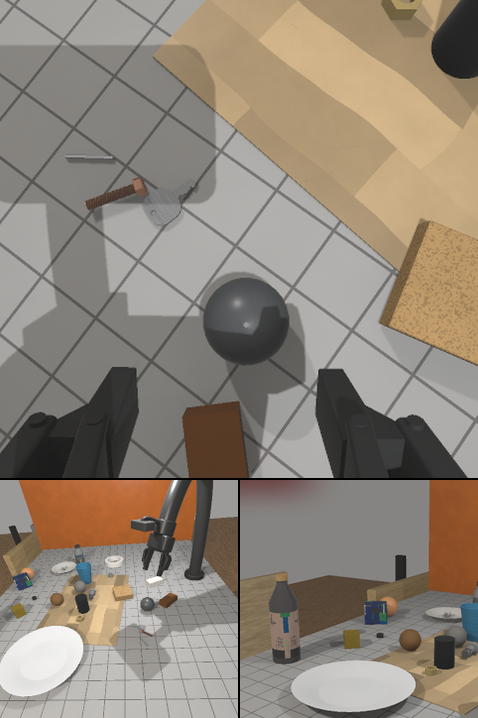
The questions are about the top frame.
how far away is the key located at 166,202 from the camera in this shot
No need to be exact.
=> 0.32m
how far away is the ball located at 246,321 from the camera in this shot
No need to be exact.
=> 0.26m
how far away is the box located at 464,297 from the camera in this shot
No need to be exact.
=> 0.29m
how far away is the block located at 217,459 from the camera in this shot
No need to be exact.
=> 0.28m
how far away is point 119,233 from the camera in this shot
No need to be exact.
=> 0.32m
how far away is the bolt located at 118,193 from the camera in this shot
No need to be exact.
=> 0.32m
